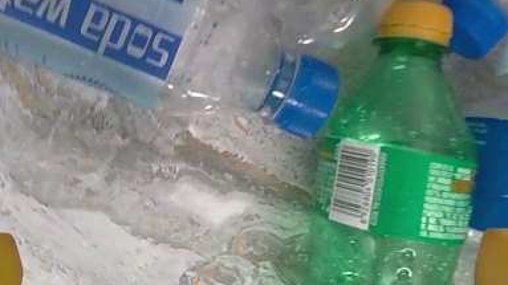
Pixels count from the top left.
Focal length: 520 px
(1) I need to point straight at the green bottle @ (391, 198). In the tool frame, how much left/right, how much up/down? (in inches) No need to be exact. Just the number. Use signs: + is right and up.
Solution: [2, -2]
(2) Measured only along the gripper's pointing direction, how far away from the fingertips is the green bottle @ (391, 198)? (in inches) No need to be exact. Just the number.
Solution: 3
